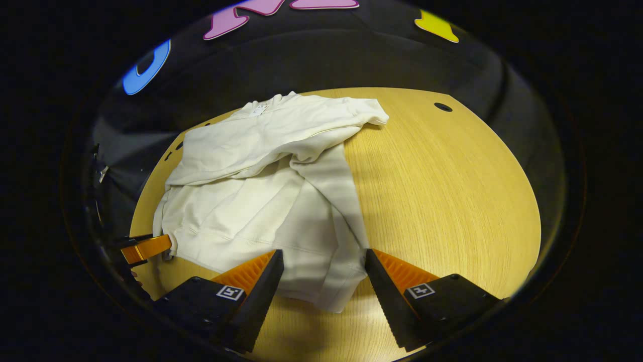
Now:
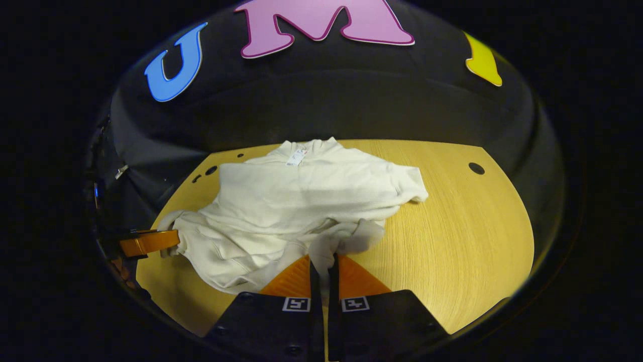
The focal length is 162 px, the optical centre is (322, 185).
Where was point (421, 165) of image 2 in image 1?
[381, 100]
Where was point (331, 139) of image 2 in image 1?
[291, 92]
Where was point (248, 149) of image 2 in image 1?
[214, 118]
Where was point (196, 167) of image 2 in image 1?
[168, 147]
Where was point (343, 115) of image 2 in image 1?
[298, 70]
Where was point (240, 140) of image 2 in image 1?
[206, 112]
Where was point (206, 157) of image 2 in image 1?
[176, 136]
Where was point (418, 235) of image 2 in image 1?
[384, 155]
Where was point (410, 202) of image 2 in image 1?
[369, 125]
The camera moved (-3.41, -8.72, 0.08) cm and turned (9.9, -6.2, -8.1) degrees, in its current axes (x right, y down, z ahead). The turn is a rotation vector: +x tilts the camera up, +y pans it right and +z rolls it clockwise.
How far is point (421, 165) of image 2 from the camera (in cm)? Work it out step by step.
Match in image 1: (381, 100)
Lens distortion: too large to triangulate
Depth by eye: about 34.0 cm
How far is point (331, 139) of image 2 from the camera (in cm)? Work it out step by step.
Match in image 1: (291, 92)
Lens distortion: too large to triangulate
Depth by eye: about 45.3 cm
